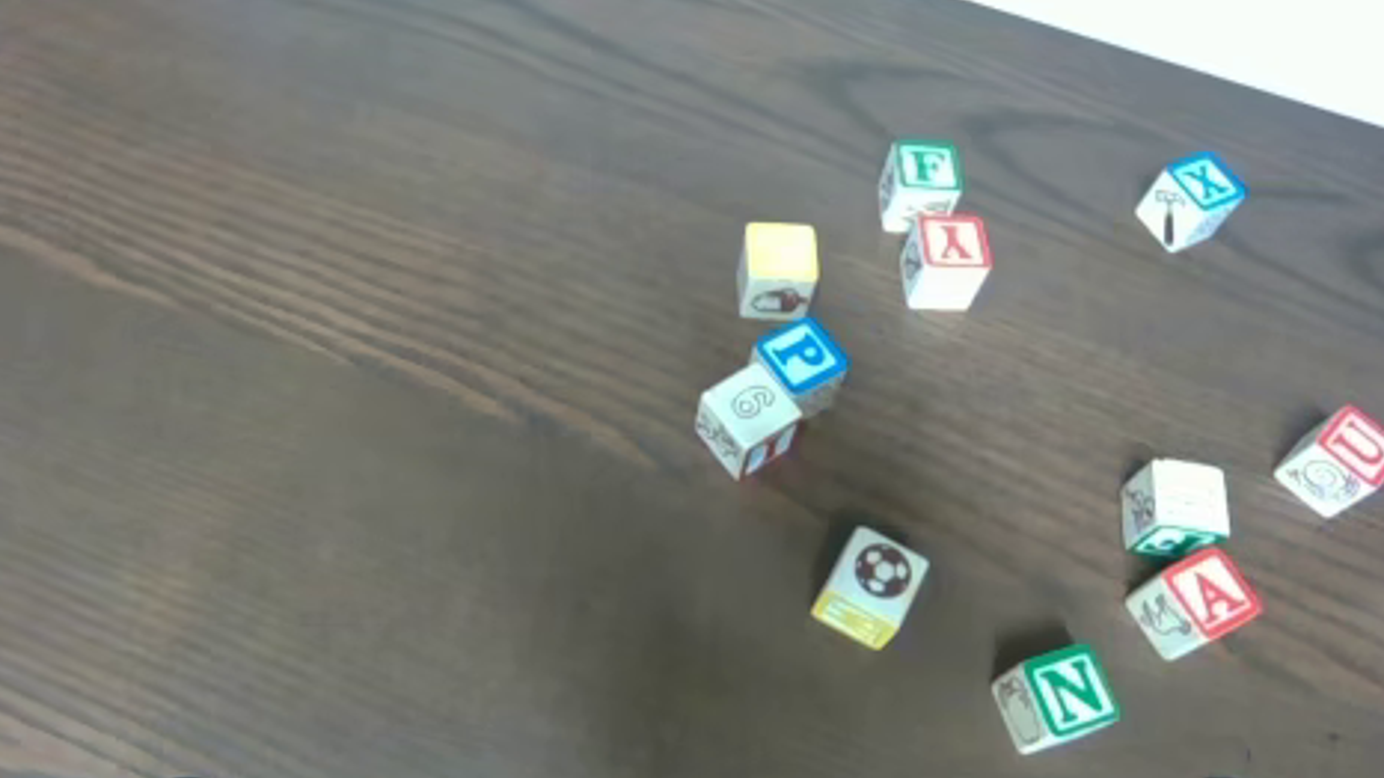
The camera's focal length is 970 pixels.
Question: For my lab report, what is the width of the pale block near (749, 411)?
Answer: 0.039 m.

